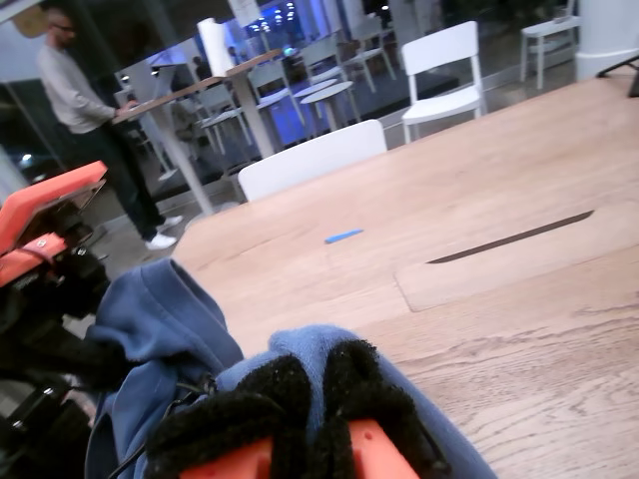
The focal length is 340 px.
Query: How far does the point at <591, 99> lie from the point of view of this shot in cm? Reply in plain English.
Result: From the viewpoint of this photo, the point at <591, 99> is 71.4 cm away.
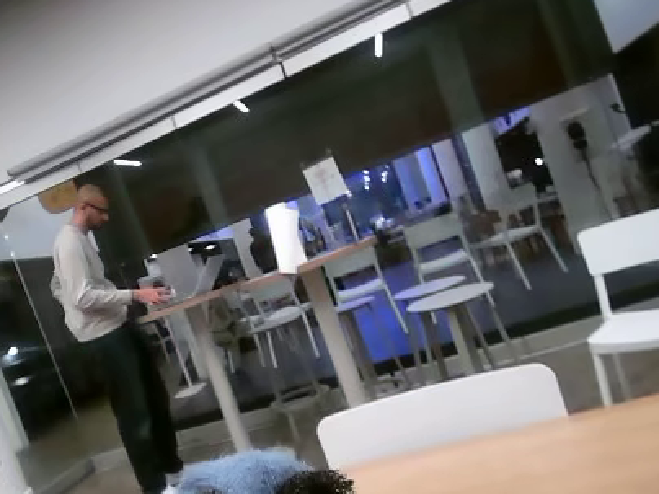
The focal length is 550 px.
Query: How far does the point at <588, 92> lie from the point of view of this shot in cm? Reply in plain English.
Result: From the viewpoint of this photo, the point at <588, 92> is 299.8 cm away.
